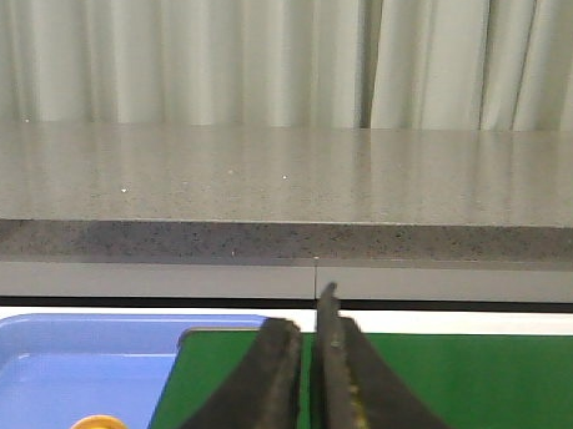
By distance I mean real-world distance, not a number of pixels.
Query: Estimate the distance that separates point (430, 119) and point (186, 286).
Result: 0.735 meters
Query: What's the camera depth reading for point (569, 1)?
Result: 1.147 meters
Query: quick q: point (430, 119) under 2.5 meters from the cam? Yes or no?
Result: yes
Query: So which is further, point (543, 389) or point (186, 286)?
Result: point (186, 286)
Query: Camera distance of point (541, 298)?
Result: 0.628 meters
